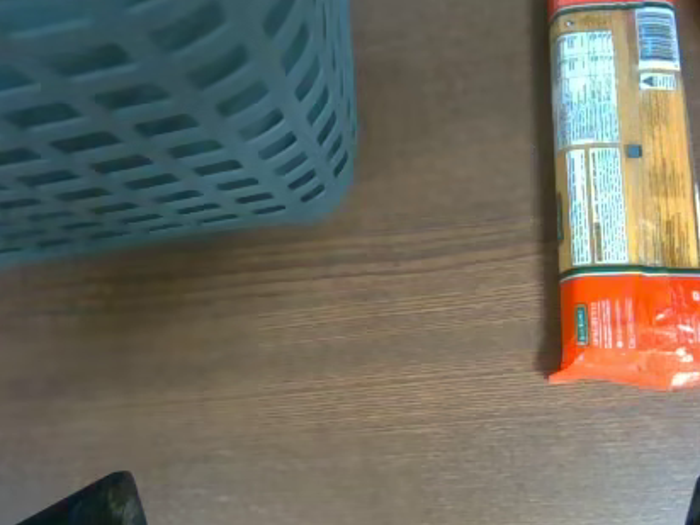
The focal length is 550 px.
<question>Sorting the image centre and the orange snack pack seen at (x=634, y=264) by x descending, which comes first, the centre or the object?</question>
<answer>the object</answer>
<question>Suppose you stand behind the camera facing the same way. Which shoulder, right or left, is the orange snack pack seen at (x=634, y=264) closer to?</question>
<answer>right</answer>
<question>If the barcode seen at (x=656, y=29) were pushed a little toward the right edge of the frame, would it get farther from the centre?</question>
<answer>yes</answer>
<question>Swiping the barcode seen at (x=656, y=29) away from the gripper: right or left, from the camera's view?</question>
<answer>right</answer>
